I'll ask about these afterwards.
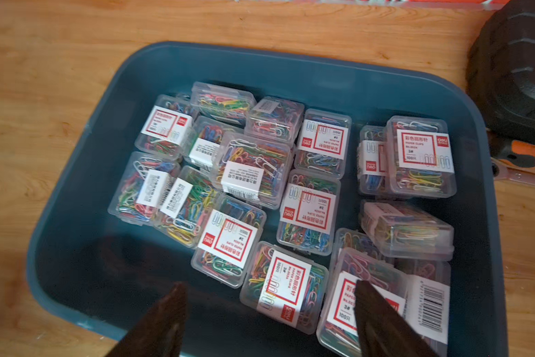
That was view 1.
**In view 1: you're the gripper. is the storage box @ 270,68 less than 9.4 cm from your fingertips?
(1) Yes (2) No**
(2) No

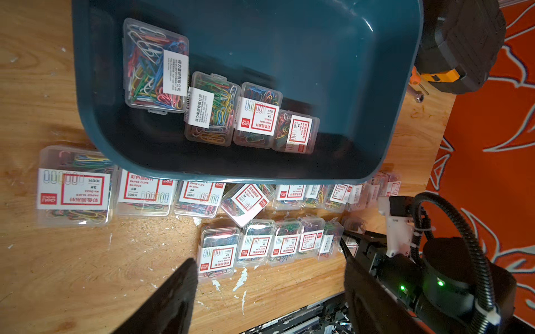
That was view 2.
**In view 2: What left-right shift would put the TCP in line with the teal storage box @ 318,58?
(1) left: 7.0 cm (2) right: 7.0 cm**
(2) right: 7.0 cm

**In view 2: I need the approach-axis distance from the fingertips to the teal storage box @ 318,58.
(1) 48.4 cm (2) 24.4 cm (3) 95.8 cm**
(2) 24.4 cm

